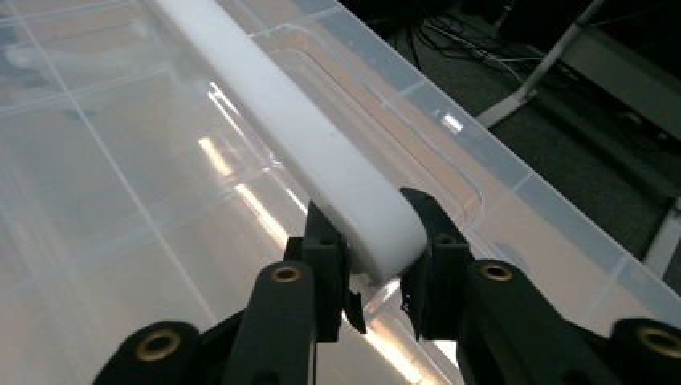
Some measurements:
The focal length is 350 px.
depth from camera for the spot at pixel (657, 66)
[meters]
approx. 1.174 m
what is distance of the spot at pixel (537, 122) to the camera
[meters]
approx. 1.509 m
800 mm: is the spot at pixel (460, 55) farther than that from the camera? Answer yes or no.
yes
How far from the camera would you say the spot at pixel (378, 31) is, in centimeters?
approx. 157.9 cm
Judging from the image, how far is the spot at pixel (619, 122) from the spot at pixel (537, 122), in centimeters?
approx. 46.5 cm
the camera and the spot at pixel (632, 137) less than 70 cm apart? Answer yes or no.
no
